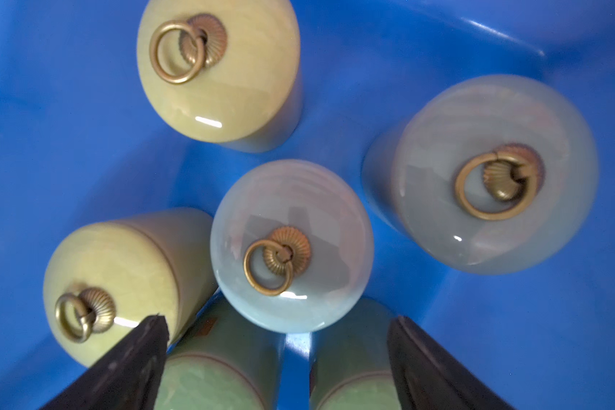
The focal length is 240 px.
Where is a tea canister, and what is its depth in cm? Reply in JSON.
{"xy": [217, 38], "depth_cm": 11.1}
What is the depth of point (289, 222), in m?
0.114
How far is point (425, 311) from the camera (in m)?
0.195
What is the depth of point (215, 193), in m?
0.213
